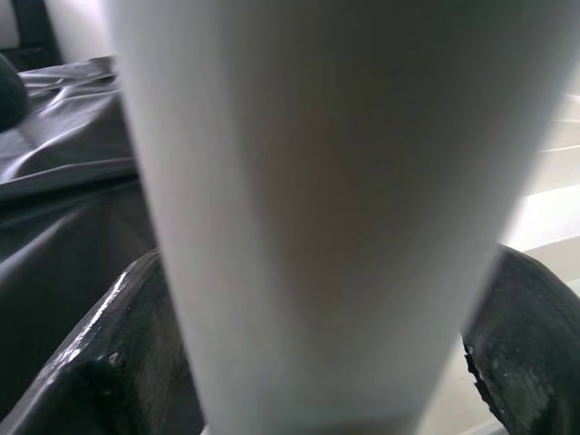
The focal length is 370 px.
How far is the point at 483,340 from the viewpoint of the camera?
0.069 metres

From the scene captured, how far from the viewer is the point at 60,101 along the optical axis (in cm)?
39.1

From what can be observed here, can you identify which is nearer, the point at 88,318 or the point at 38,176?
the point at 88,318

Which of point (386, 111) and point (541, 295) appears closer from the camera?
point (386, 111)

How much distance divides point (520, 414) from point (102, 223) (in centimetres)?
21.0

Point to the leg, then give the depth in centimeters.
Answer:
(318, 181), 4.1 centimeters

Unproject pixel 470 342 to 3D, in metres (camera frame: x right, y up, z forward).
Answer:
(0.037, -0.026, 0.074)

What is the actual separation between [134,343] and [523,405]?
70 millimetres

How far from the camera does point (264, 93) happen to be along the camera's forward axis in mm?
39

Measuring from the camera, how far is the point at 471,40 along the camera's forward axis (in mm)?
40

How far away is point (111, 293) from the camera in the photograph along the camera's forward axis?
0.072m

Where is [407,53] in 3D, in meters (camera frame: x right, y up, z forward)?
(0.012, 0.016, 0.037)

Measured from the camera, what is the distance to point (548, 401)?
0.062 m

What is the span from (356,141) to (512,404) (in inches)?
2.46

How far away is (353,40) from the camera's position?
0.036m

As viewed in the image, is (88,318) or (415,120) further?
(88,318)

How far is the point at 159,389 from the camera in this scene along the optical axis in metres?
0.066

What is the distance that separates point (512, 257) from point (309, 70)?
56 mm
